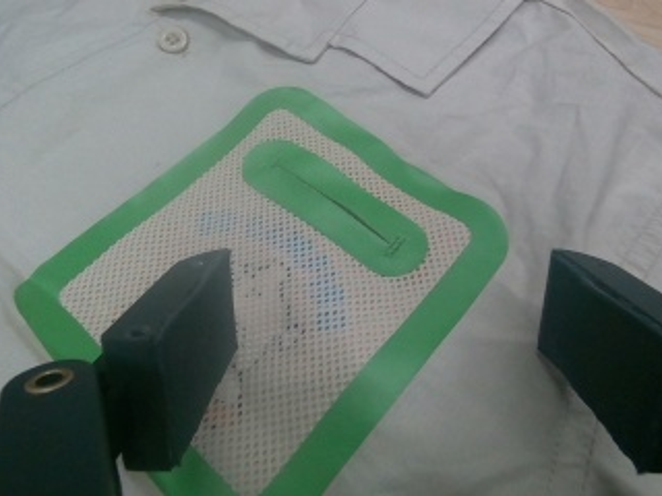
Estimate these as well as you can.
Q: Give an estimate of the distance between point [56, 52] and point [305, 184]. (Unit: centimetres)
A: 10.9 centimetres
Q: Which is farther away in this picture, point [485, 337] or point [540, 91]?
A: Point [540, 91]
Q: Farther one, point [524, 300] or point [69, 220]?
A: Point [69, 220]
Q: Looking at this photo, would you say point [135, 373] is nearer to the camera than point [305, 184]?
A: Yes
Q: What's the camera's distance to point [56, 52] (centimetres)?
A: 16.3 centimetres
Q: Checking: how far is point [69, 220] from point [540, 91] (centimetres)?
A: 14.9 centimetres
